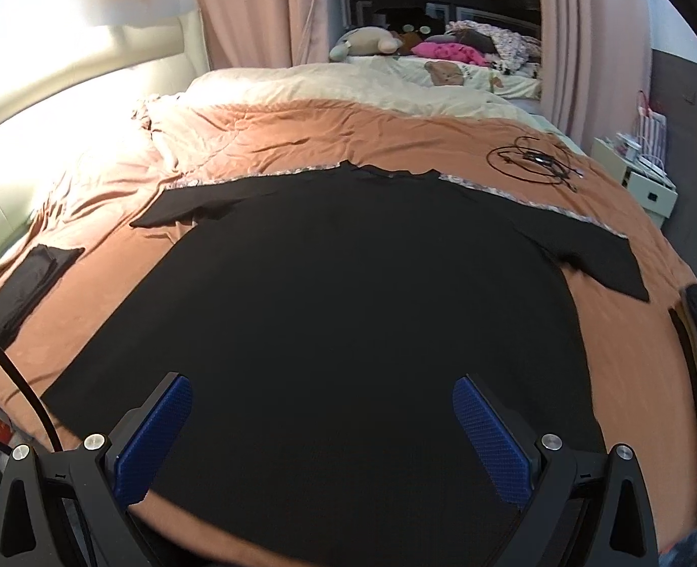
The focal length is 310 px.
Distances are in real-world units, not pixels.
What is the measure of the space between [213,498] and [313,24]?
1771 millimetres

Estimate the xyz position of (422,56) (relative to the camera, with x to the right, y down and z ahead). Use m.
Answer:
(0.450, -1.284, 1.416)

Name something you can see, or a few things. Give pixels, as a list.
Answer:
- coiled cable (534, 159)

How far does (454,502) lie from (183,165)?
0.98 m

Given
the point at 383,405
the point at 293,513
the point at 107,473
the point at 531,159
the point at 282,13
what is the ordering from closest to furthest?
the point at 107,473
the point at 293,513
the point at 383,405
the point at 531,159
the point at 282,13

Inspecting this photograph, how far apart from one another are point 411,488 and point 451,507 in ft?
0.11

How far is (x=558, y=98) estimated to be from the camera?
1.15m

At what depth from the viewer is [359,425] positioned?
22.9cm

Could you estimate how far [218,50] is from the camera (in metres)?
1.31

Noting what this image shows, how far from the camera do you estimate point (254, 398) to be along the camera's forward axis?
245 mm

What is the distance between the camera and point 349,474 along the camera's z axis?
0.20 metres

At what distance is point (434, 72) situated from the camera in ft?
4.39

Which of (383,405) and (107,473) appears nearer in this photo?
(107,473)

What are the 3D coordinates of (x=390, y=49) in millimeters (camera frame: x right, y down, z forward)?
(257, -1269, 1357)

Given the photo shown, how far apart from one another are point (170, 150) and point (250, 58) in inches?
38.32

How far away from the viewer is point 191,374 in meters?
0.26

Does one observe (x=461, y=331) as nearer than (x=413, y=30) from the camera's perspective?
Yes

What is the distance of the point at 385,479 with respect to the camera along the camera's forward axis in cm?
19.6
